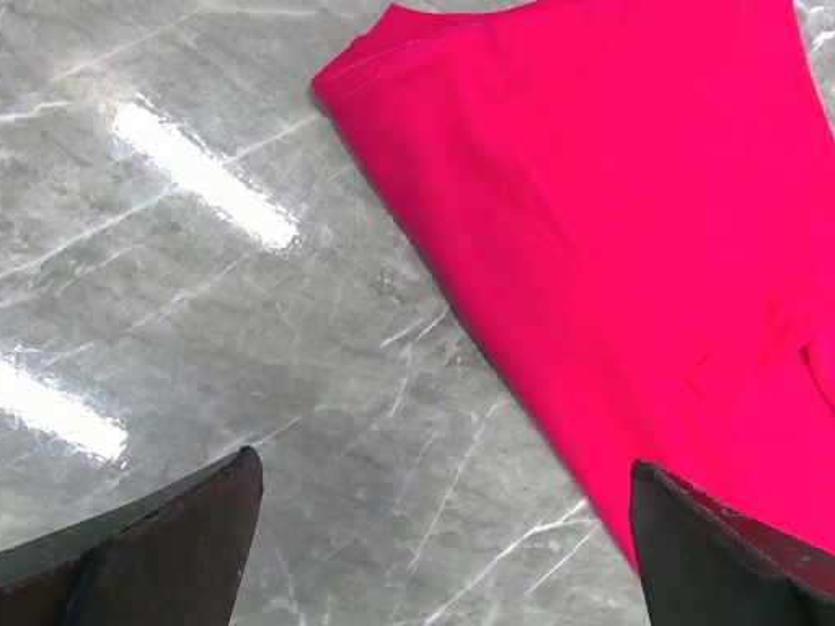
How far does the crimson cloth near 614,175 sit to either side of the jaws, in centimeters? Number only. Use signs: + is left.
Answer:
-7.7
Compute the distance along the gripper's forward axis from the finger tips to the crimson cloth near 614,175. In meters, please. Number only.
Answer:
0.212
